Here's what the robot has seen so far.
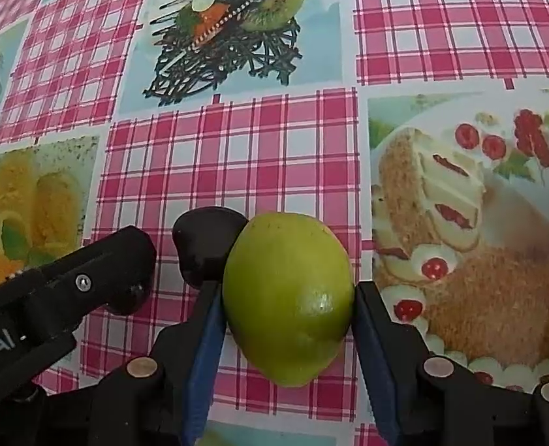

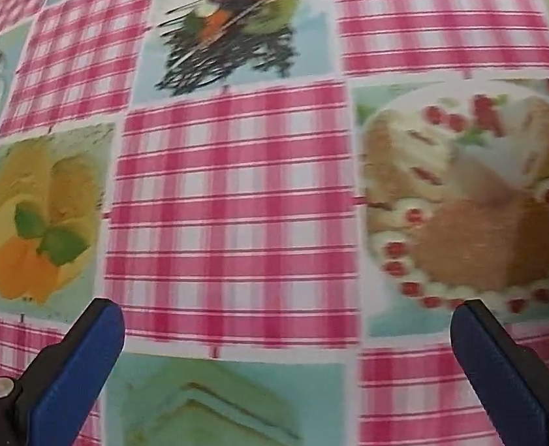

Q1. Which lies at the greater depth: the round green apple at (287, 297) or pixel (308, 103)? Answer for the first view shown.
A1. Pixel (308, 103).

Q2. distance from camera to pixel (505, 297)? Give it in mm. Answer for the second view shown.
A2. 145 millimeters.

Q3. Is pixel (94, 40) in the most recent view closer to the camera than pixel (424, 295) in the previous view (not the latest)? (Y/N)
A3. N.

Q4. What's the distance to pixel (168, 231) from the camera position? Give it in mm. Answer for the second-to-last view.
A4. 164 millimeters.

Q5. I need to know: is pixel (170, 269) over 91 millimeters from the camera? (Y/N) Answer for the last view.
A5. Y.

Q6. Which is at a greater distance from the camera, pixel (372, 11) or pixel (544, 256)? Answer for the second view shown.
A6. Pixel (372, 11).

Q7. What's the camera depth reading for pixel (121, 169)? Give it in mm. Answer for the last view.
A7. 205 millimeters.

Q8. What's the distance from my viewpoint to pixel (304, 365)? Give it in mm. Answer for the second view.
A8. 159 millimeters.

